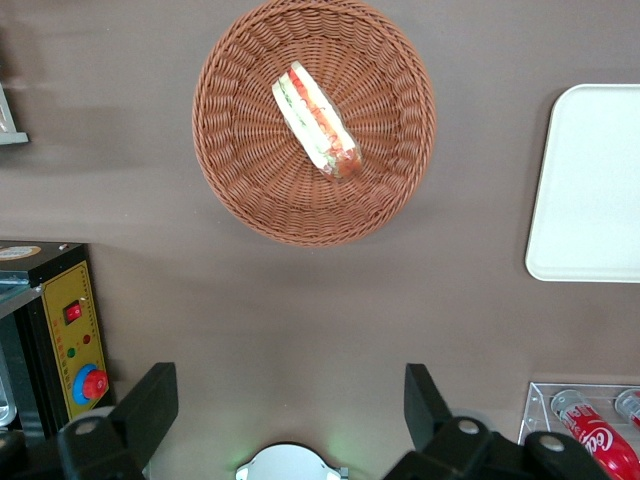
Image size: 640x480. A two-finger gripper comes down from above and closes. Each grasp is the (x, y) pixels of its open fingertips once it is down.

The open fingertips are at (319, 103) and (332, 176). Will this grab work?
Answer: No

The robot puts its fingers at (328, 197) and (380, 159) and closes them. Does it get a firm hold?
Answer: No

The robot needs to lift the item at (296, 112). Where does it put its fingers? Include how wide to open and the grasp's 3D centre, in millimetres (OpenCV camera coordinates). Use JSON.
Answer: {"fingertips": [[293, 147], [345, 108]], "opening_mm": 71, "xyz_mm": [-4, -129, 426]}

